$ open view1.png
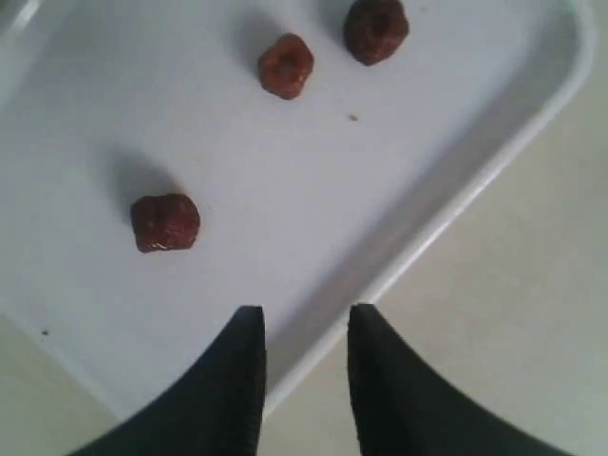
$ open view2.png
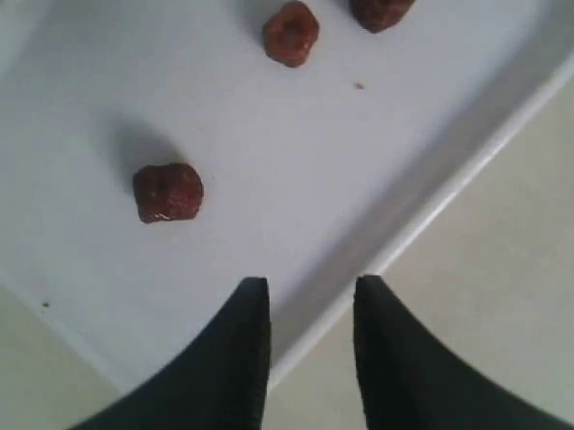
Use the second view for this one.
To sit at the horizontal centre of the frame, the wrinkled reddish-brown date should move right.
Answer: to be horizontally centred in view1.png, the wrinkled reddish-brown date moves right.
